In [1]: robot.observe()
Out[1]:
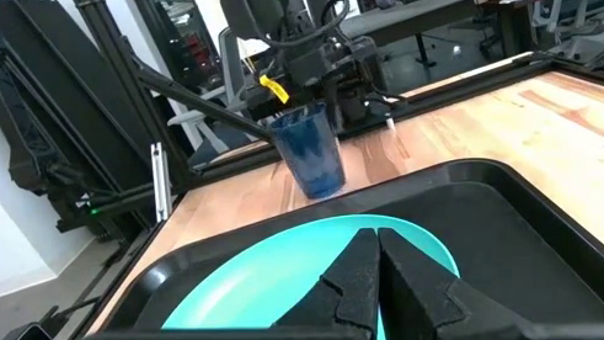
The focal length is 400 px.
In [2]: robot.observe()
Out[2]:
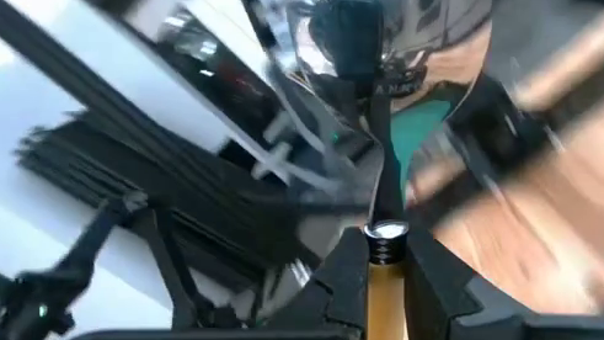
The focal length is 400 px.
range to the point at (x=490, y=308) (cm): 6.1
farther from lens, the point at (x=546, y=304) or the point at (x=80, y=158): point at (x=80, y=158)
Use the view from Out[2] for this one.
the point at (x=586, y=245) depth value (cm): 39.8
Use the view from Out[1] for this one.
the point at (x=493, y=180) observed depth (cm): 41.8
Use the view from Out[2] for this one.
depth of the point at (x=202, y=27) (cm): 325.9
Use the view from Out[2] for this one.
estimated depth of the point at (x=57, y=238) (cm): 256.8
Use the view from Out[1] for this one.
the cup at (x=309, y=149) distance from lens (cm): 51.1
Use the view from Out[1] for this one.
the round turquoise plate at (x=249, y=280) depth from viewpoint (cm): 39.7
